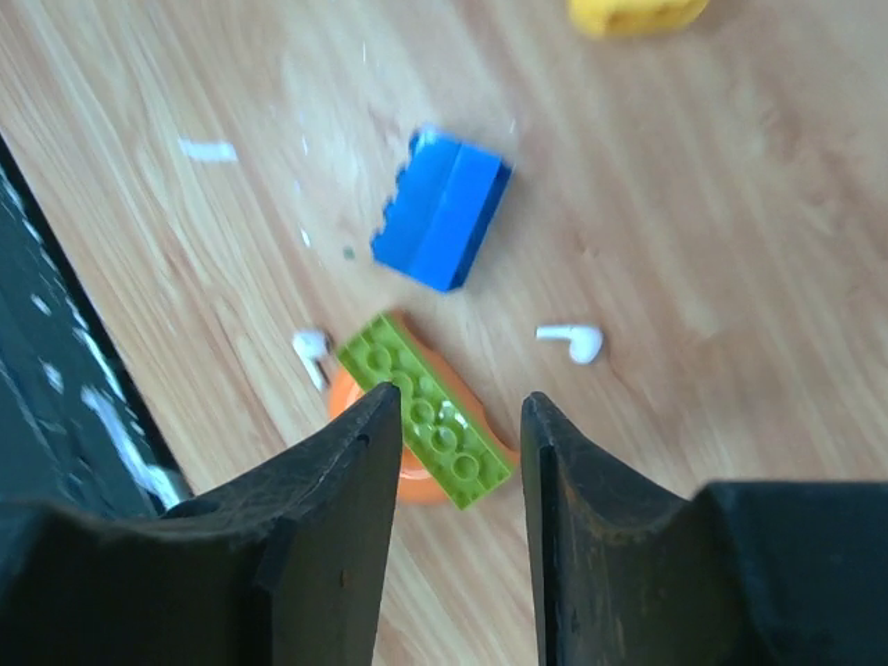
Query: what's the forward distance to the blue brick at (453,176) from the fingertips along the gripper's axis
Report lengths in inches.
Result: Around 5.3 in forward.
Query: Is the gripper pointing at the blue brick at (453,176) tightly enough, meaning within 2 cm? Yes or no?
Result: no
